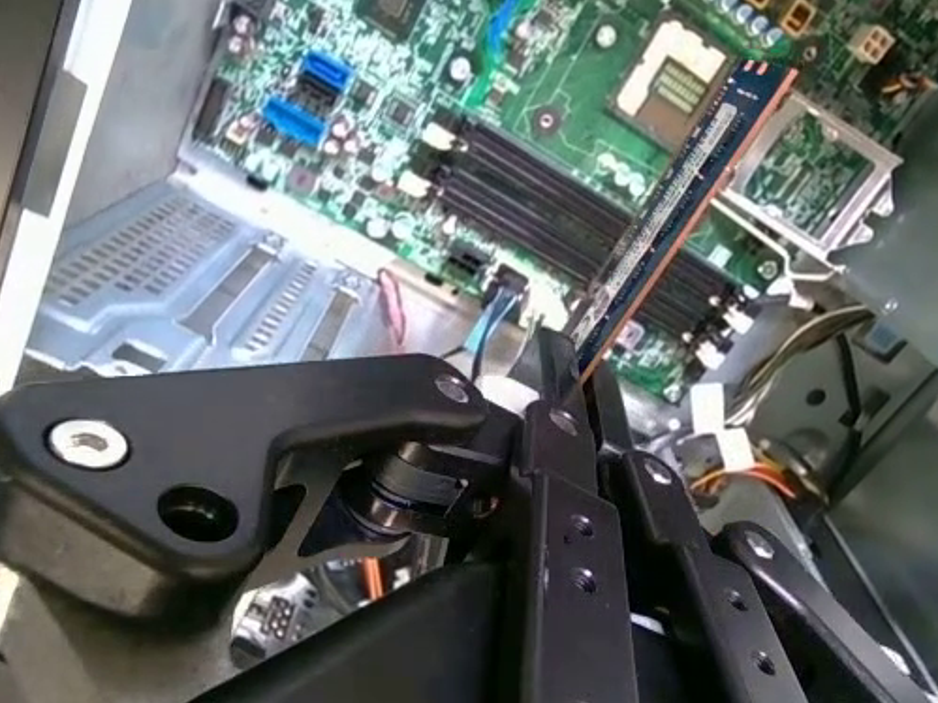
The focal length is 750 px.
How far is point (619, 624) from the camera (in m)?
0.079
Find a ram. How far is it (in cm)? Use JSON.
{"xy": [683, 198], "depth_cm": 13.7}
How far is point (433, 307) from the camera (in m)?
0.346
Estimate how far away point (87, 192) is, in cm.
24.0
